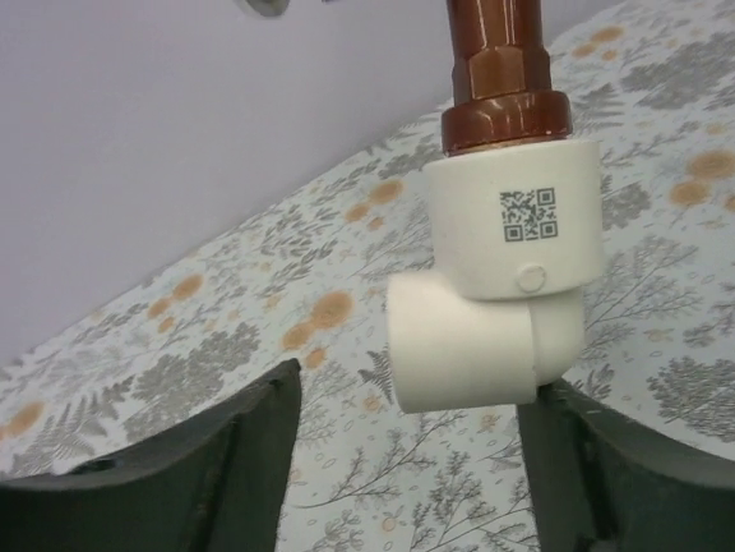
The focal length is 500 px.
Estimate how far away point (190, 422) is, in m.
0.098
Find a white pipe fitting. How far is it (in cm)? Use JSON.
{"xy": [486, 326], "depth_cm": 10.5}
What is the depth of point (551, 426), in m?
0.112
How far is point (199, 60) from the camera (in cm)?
52.8
